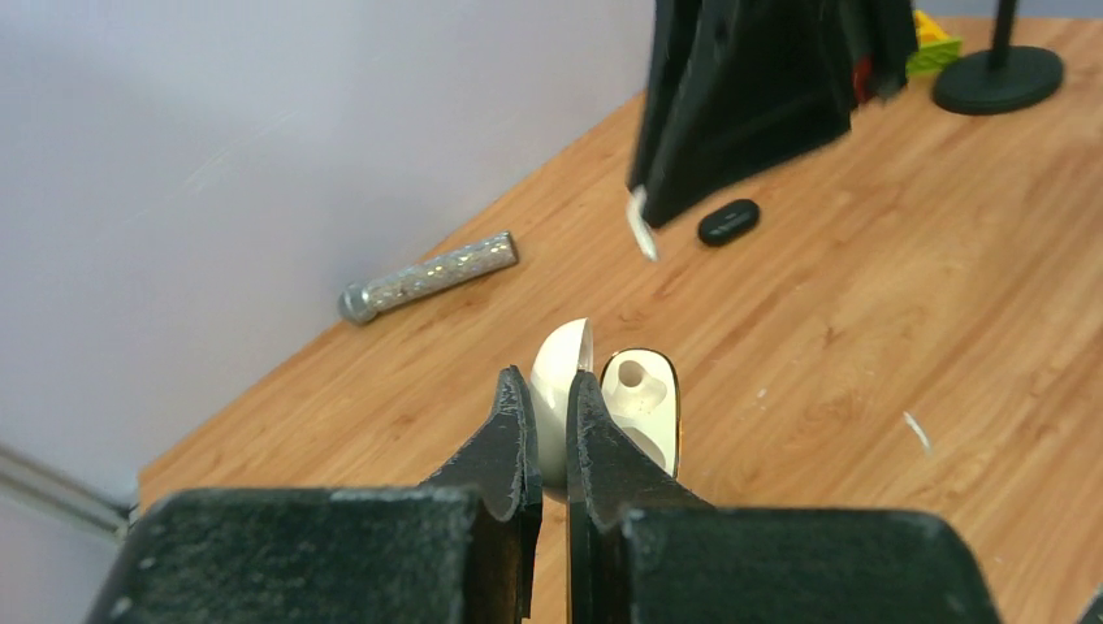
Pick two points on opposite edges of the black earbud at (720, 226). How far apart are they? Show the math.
True size ~ 6.5 cm
Endpoints: (699, 239), (757, 206)
Apparent size = sqrt((757 - 699)**2 + (239 - 206)**2) = 67 px
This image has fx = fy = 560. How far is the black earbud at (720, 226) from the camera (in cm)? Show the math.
Distance from the camera = focal length * true size / apparent size = 560 * 6.5 / 67 = 54.3 cm
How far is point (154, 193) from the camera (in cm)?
56.6
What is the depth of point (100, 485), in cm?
65.0
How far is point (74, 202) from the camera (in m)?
0.533
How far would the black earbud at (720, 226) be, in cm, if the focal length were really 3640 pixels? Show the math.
Distance from the camera = focal length * true size / apparent size = 3640 * 6.5 / 67 = 353.1 cm
